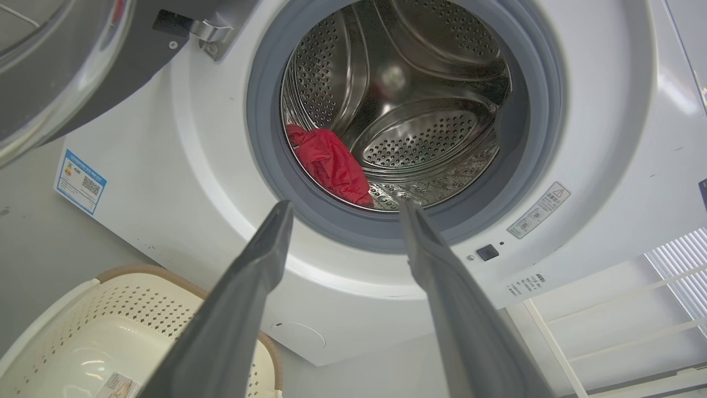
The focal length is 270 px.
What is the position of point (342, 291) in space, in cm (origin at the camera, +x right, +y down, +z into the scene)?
(-1.4, 15.9, 43.5)

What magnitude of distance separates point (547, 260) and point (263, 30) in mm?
425

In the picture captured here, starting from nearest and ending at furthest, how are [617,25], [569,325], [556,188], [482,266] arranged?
1. [617,25]
2. [556,188]
3. [482,266]
4. [569,325]

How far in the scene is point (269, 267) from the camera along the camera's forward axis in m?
0.084

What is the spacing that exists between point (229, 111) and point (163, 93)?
0.232 feet

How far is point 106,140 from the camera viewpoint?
34.9cm

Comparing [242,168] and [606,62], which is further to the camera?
[242,168]

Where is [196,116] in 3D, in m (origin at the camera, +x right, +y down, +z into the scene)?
(-0.188, -0.091, 0.330)

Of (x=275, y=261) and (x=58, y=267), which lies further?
(x=58, y=267)

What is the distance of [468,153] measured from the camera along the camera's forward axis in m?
0.701

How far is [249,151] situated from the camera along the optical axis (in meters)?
0.348

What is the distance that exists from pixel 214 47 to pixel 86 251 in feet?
1.384

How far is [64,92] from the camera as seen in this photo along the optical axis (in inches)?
4.99

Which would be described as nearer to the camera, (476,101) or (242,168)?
(242,168)

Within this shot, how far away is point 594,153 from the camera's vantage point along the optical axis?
0.278 meters

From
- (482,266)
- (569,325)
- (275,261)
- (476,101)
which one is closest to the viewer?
(275,261)

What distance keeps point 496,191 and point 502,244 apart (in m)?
0.081

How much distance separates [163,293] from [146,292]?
0.023 m

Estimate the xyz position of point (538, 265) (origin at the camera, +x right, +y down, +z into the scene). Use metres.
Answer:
(0.241, 0.095, 0.345)

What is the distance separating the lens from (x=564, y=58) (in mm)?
240

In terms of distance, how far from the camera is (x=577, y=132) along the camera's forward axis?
27.2cm

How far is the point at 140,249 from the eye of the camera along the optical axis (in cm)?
46.8

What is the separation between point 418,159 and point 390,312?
423 mm
